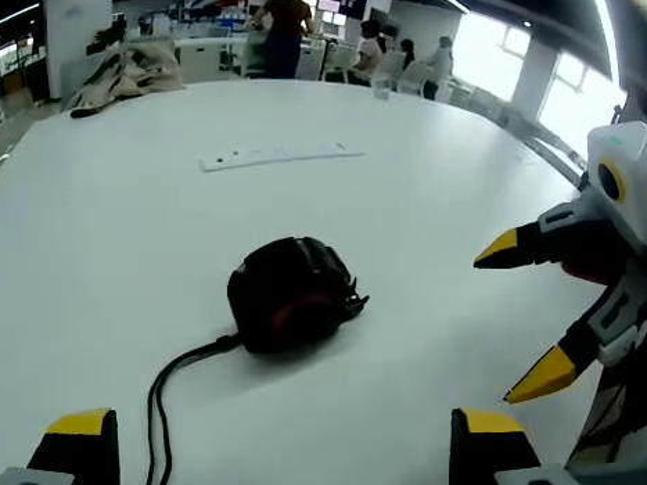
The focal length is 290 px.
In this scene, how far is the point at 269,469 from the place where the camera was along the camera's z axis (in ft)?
0.499

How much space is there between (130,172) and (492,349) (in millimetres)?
528

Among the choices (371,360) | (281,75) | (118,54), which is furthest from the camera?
(281,75)

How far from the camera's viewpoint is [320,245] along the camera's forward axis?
20.5 centimetres

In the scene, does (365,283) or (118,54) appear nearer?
(365,283)

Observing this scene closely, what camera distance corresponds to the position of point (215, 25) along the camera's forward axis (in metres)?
3.585

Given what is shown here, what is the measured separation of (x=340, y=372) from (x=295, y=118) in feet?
1.840

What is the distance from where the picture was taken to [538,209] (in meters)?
0.627

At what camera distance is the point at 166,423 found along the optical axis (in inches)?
6.15

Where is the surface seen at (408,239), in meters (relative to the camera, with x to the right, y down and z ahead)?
(0.109, -0.006, 0.369)

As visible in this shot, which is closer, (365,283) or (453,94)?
(365,283)

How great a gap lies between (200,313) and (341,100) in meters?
0.809

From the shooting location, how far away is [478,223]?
0.454 m

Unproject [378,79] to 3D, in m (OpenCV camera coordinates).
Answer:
(0.615, -1.741, 2.767)

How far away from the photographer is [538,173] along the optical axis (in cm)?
95.5

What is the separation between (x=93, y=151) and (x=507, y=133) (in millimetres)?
1932

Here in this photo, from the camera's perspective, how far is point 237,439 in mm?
163

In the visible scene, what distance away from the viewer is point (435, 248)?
0.368m

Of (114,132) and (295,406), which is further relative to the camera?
(114,132)

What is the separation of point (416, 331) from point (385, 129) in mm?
579

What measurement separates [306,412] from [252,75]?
3339 millimetres

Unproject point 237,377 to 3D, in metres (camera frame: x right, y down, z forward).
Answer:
(-0.064, 0.101, 0.198)

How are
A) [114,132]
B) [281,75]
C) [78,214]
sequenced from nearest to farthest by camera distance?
1. [78,214]
2. [114,132]
3. [281,75]
